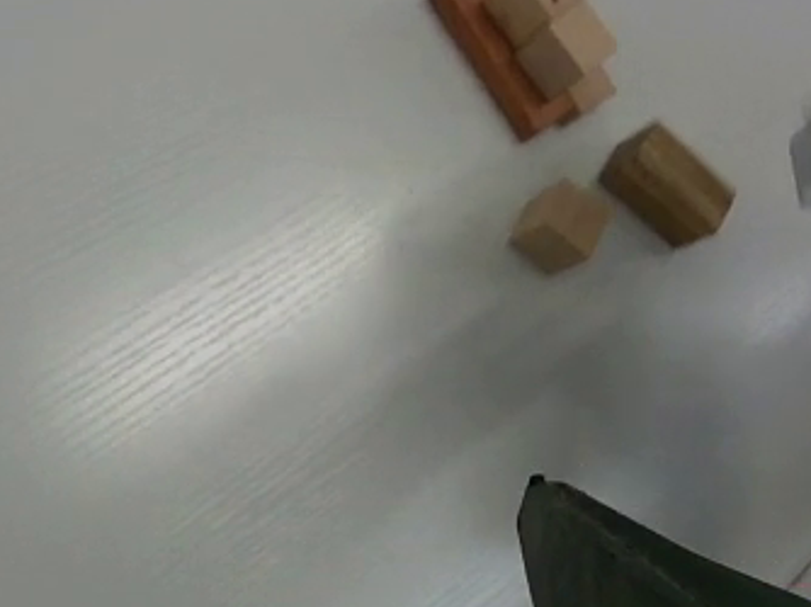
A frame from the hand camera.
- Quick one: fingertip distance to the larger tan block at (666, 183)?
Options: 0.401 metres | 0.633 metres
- 0.401 metres
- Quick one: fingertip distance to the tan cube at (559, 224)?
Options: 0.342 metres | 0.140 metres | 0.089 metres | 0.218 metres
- 0.342 metres
